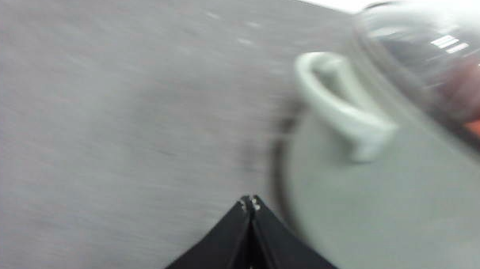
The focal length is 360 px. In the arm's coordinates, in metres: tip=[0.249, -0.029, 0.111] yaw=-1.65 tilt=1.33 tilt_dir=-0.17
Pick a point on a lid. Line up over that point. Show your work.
Lid: at (448, 77)
Spot straight below the gripper: below the image
Error right in the image ≈ 0.184 m
Error up in the image ≈ 0.200 m
Image right, in the arm's axes = (cos(yaw), sin(yaw)) = (cos(-1.65), sin(-1.65)) = (-0.079, -0.997)
Image up, in the arm's axes = (-sin(yaw), cos(yaw)) = (0.997, -0.079)
Move = error right × image right + error up × image up = 0.184 × (-0.079, -0.997) + 0.200 × (0.997, -0.079) = (0.185, -0.199) m
Target = tip + move = (0.249, -0.029) + (0.185, -0.199) = (0.434, -0.228) m
Distance to move = √(0.185² + (-0.199)²) = 0.272 m
Already lined up (within 0.02 m)? 0.272 ≥ 0.02, so no
